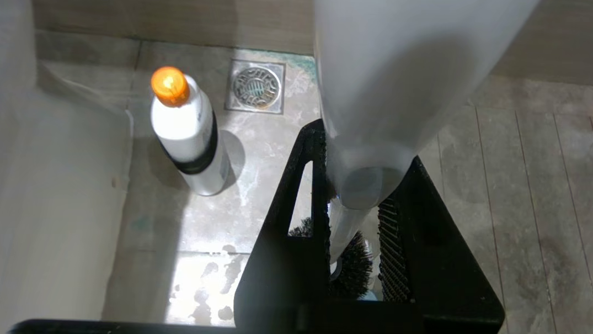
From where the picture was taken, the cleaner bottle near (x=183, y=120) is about 349 mm away.
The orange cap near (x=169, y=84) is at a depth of 321 mm.
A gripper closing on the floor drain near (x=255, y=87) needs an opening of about 98 mm.
